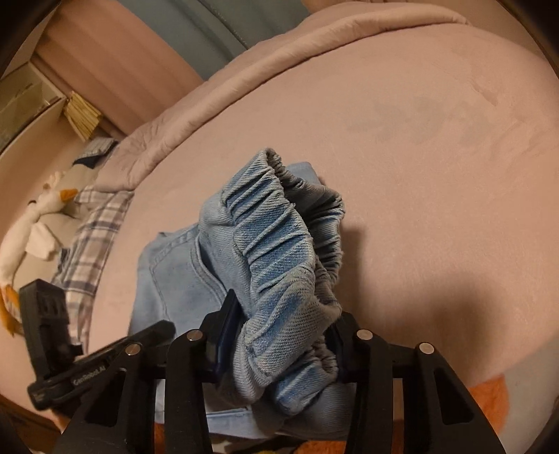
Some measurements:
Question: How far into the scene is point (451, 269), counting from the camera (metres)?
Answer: 0.094 metres from the camera.

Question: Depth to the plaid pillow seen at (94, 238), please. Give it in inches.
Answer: Around 23.5 inches.

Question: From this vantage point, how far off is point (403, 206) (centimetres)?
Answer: It's about 13.1 centimetres away.

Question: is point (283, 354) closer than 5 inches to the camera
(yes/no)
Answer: Yes.

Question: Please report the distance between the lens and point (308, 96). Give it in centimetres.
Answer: Roughly 30.6 centimetres from the viewpoint.

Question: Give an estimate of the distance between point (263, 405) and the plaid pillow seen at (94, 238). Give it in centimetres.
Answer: Looks like 86.6 centimetres.

